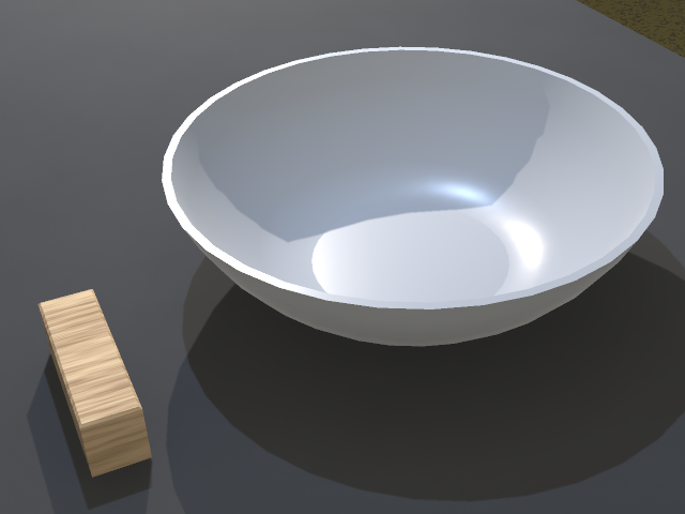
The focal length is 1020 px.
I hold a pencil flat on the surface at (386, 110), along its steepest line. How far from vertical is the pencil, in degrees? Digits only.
38
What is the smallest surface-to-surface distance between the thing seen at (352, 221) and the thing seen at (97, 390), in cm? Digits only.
3.7
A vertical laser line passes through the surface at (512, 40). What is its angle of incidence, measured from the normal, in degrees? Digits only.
0
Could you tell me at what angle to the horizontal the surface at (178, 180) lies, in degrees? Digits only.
65
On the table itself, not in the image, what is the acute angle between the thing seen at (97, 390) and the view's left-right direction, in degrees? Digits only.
66
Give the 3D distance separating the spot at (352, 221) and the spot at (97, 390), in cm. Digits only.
13.3
